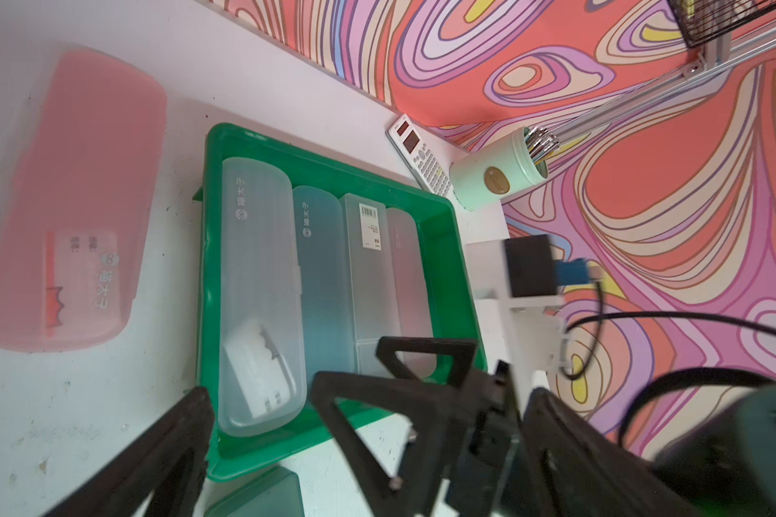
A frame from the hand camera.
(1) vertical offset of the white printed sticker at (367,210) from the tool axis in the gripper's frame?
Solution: 8.8 centimetres down.
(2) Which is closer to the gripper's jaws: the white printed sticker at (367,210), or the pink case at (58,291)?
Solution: The pink case.
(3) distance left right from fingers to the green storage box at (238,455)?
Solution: 8.5 centimetres to the left.
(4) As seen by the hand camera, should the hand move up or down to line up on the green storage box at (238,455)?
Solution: Down.
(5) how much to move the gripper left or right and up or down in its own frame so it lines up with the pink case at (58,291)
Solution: 19.7 centimetres to the left, then 4.2 centimetres down.
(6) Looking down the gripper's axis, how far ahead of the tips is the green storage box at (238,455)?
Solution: 6.4 centimetres.
